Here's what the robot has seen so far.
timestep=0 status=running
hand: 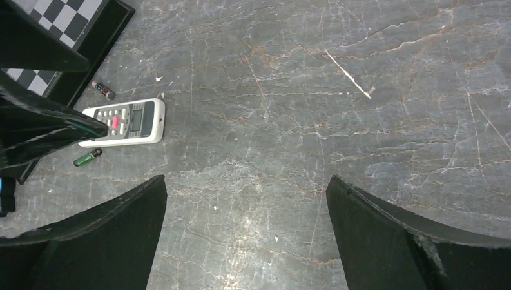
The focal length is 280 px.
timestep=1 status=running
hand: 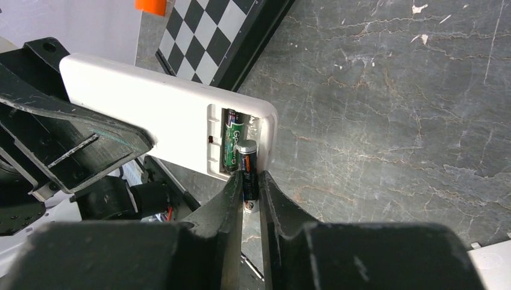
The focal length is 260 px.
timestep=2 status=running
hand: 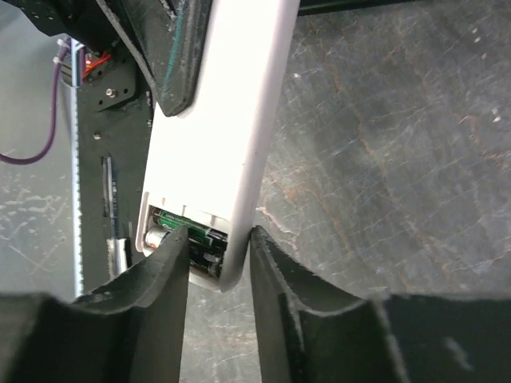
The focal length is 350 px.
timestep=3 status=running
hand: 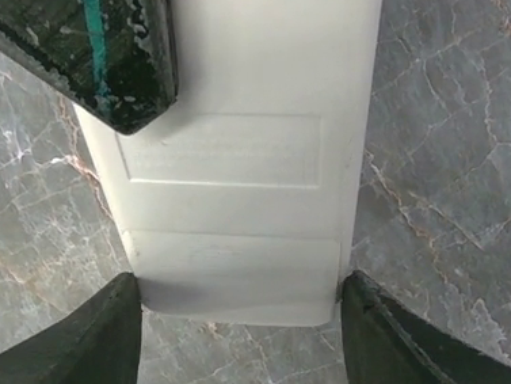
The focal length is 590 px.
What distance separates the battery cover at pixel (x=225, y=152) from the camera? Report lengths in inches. 4.5 inches
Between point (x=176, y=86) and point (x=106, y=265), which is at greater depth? Point (x=106, y=265)
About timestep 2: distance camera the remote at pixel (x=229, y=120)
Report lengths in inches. 5.1 inches
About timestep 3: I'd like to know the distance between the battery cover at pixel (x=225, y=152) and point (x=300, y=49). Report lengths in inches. 1.1 inches
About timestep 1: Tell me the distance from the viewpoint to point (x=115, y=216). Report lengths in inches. 15.8 inches
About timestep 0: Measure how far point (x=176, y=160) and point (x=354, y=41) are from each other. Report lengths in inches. 9.0 inches
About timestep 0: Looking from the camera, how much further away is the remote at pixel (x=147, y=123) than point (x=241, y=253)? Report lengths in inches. 2.2 inches
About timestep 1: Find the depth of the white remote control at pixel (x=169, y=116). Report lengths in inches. 5.6 inches
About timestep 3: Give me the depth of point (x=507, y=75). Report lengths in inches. 8.2 inches
